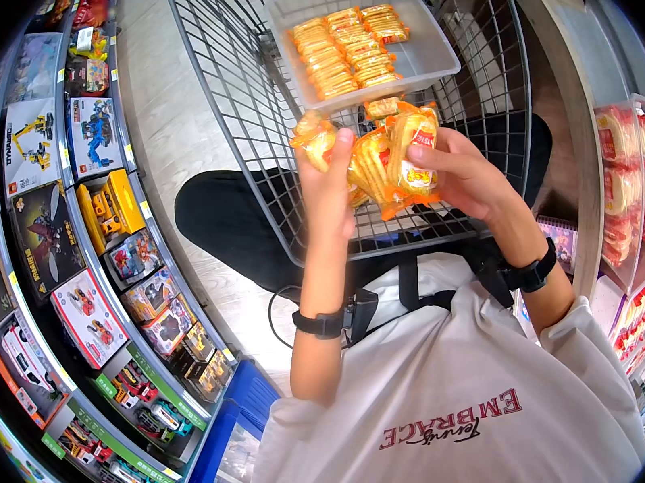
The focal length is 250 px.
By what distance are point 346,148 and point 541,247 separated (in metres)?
0.246

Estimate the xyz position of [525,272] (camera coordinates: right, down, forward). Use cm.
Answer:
(23.6, 3.3, 21.7)

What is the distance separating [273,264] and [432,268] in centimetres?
26.0

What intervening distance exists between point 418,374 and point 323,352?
0.402 feet

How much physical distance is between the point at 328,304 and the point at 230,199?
221 mm

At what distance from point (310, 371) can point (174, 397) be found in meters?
0.996

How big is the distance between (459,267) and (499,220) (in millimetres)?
176

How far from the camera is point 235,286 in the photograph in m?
1.244

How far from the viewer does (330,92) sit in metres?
0.455

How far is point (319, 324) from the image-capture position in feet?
0.942

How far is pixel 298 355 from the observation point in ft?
0.995

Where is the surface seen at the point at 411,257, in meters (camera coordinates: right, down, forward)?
(0.149, 0.026, 0.398)

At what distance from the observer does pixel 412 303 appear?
13.92 inches

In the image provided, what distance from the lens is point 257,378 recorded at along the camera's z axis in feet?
4.448

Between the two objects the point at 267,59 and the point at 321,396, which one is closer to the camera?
the point at 321,396

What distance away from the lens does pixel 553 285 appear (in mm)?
196

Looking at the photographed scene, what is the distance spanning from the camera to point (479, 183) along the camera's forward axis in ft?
0.634

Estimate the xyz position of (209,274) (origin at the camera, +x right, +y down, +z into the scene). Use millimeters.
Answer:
(-615, 176, 1252)

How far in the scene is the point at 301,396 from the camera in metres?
0.304
